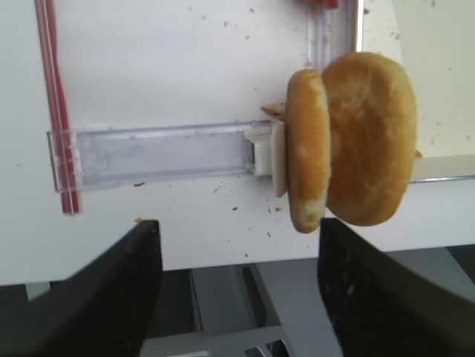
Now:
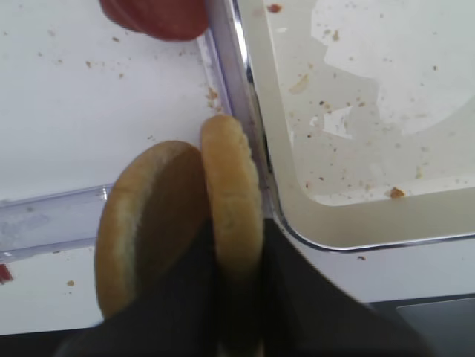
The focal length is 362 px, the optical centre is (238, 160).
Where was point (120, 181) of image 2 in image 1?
[302, 74]
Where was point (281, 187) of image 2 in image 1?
hidden
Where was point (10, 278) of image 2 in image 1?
[80, 211]
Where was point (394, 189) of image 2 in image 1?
[418, 150]
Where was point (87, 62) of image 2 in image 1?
[225, 23]
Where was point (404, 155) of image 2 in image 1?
[426, 125]
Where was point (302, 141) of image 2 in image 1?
hidden
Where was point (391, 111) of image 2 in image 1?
[422, 93]
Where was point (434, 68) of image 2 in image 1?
[449, 67]
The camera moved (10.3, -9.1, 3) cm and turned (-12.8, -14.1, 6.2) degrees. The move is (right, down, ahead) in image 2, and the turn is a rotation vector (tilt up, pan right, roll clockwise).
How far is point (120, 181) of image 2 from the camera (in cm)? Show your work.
Same point in image 1: (302, 74)
Lens distortion: small
With the camera's turn undone = (302, 74) rotated by (12.8, 14.1, -6.2) degrees = (394, -42)
Disparity in x = 394 - 120 = 274 px
Pixels from centre = 394 - 238 = 156 px
Depth = (focal length * move right - pixels from centre * move ahead) / disparity = (362 * 10.3 - 156 * 3) / 274 = (3728.6 - 468) / 274 = 3260.6 / 274 = 11.9 cm
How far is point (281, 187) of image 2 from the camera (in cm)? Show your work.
Same point in image 1: hidden, so can't triangulate
Depth by eye: about 17.8 cm
